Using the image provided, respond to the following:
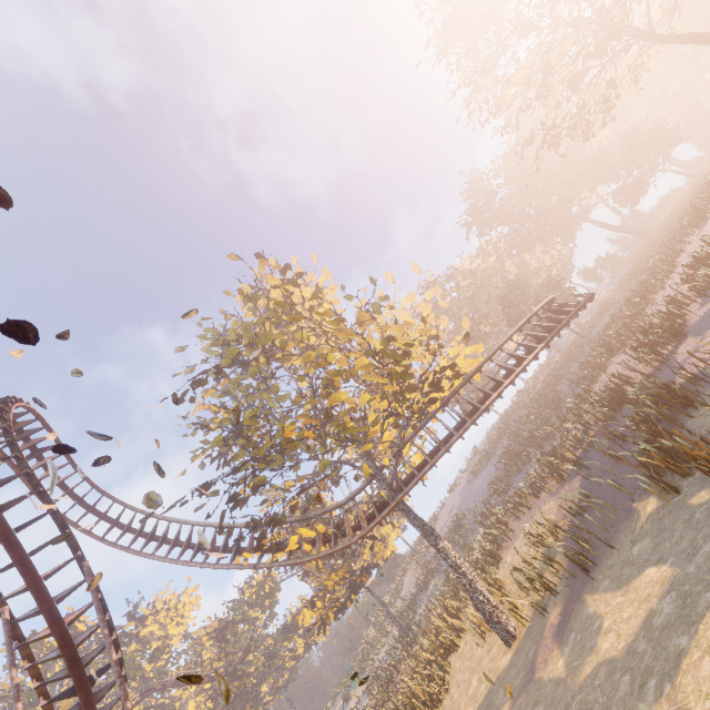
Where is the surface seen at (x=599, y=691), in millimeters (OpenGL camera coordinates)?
(4657, -6409, -6758)

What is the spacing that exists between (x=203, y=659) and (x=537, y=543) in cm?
6363

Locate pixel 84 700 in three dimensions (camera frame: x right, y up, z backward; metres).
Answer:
(-9.02, -11.54, -11.85)

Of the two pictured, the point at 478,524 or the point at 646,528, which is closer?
the point at 646,528

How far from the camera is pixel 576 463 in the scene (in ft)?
57.8

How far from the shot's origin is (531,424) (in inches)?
1486

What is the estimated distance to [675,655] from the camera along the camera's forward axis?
5605mm

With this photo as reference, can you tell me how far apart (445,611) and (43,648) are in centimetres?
6828

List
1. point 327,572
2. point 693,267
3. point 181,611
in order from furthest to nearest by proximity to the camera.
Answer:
point 181,611, point 327,572, point 693,267

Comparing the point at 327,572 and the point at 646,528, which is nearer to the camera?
the point at 646,528

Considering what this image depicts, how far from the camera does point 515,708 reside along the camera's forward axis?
32.9ft

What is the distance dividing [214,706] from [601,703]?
65.1 meters

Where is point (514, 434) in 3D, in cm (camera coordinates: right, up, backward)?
(2011, -1002, -4484)

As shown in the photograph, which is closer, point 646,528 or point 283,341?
point 646,528

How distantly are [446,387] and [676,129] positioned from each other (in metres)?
60.1

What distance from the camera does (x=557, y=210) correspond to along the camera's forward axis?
55.7m

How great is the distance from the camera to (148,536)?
2178 centimetres

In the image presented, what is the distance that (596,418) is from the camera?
61.2ft

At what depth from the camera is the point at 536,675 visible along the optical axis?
10156 mm

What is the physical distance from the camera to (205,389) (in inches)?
740

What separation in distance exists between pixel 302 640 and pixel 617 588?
48.9m

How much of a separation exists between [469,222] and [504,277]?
22026 mm

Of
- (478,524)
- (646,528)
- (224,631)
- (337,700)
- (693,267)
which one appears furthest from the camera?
(337,700)
